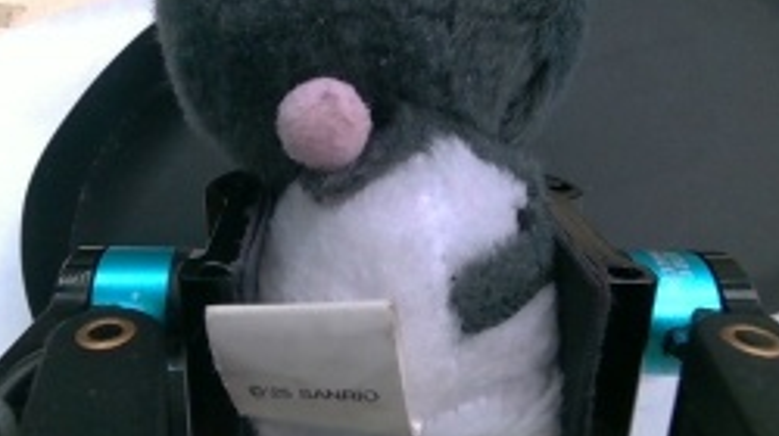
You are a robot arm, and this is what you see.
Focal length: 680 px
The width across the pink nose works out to 1.0 centimeters.
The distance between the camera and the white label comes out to 7.3 centimeters.
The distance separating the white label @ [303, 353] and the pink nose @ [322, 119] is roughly 2.5 centimeters.
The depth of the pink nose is 7.4 centimeters.
